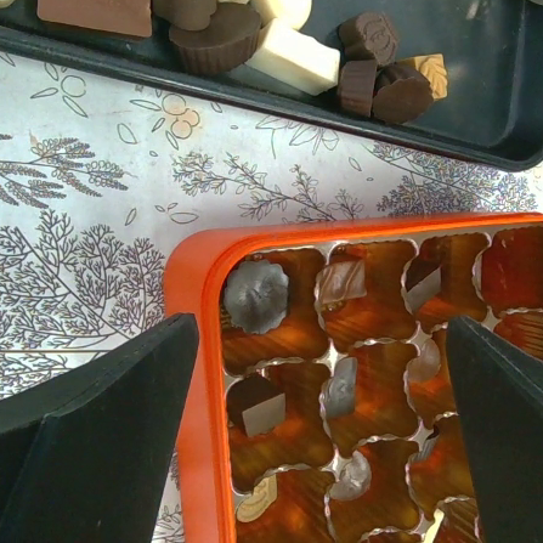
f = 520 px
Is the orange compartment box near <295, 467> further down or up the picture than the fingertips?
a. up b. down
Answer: b. down
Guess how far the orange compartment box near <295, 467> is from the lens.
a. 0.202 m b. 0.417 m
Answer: a. 0.202 m
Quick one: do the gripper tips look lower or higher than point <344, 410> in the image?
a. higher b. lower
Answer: a. higher
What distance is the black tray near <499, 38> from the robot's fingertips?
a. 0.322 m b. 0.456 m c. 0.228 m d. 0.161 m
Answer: c. 0.228 m
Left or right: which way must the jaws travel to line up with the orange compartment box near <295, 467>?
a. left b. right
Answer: a. left
